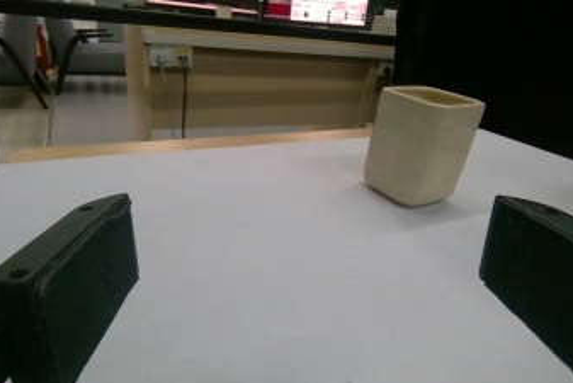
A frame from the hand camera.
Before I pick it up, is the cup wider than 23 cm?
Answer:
Nope.
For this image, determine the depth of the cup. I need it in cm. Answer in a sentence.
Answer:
The range from the camera to the cup is 34.9 cm.
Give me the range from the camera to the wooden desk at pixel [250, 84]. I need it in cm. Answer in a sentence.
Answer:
In this image, the depth of the wooden desk is roughly 173.2 cm.
